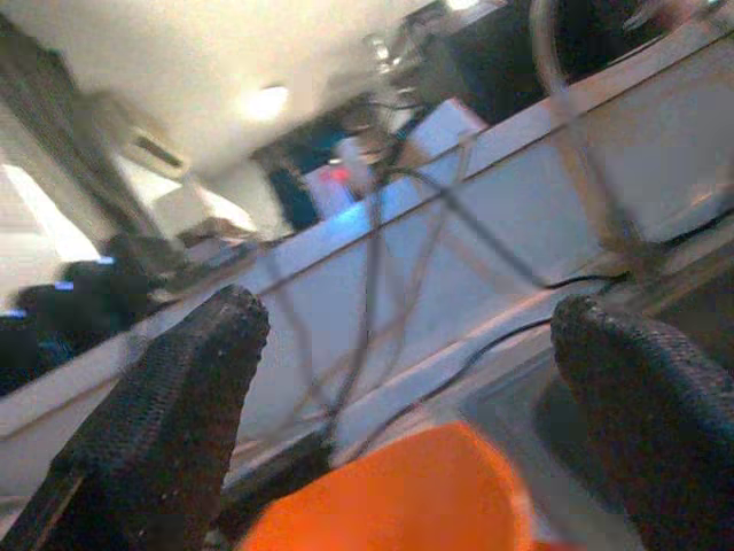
For this photo, is the surface at 515,502 or the surface at 668,449 closer to the camera?
[A] the surface at 515,502 [B] the surface at 668,449
[B]
dist the surface at 452,211 to the surface at 633,265?
[A] 20.3 cm [B] 34.1 cm [C] 12.1 cm [D] 7.2 cm
[A]
How far is the surface at 149,351 from where the picture was taken?
[A] 7.3 cm [B] 13.7 cm
[A]
What's the length of the vector from the surface at 430,160 to the surface at 362,184?
[A] 8.0 cm [B] 4.5 cm
[A]
For this image, determine the depth of the surface at 430,160.
[A] 102.0 cm [B] 50.7 cm
[B]
Find the depth of the surface at 452,211.
[A] 31.9 cm [B] 52.9 cm
[B]
